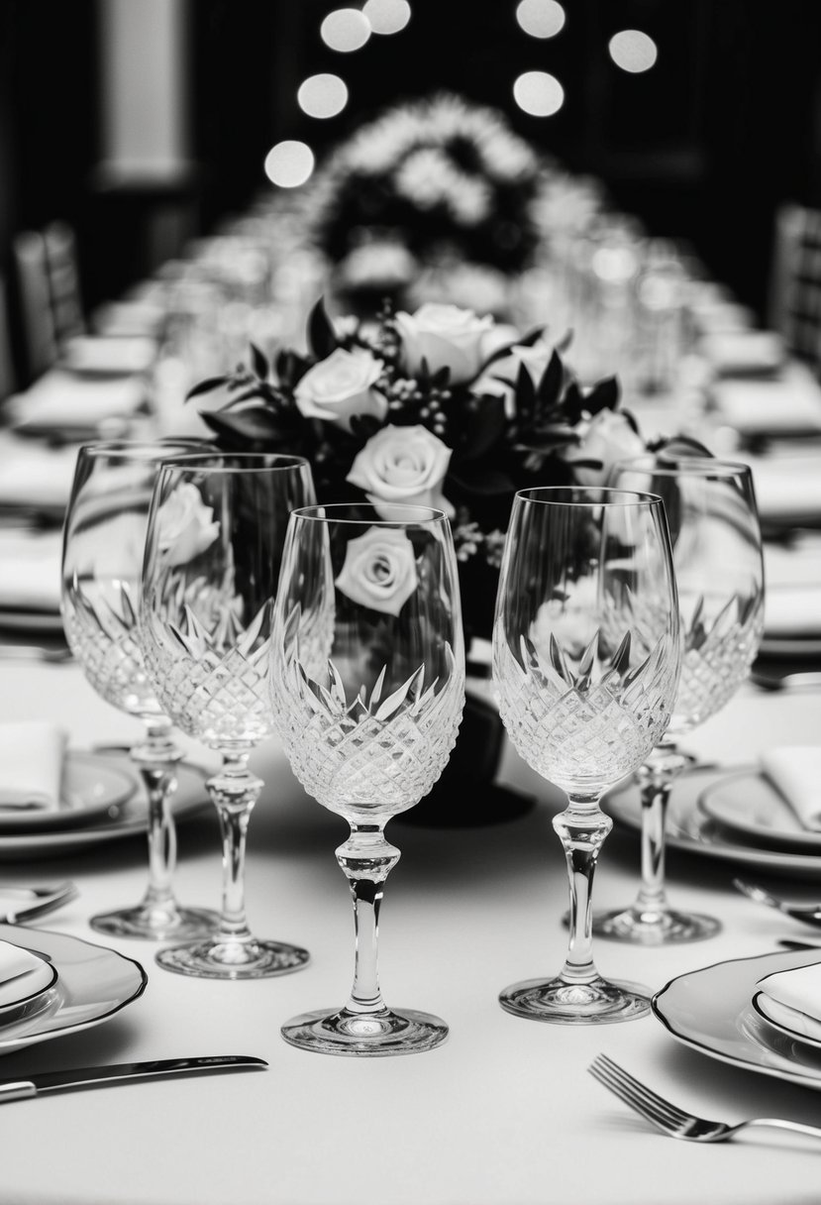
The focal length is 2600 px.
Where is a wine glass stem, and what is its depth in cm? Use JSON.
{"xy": [235, 836], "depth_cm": 114.2}
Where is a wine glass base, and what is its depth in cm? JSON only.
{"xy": [364, 1032], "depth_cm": 105.0}
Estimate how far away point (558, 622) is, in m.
1.060
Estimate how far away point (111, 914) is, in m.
1.191
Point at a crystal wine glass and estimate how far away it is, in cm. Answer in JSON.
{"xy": [367, 715], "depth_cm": 102.0}
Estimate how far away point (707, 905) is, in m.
1.220
